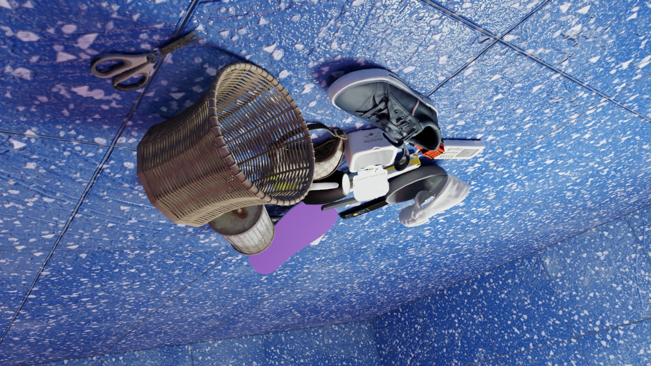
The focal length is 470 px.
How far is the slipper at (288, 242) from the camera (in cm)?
125.7
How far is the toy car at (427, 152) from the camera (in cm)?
106.5
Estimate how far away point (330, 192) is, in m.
1.006
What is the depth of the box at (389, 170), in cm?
115.0
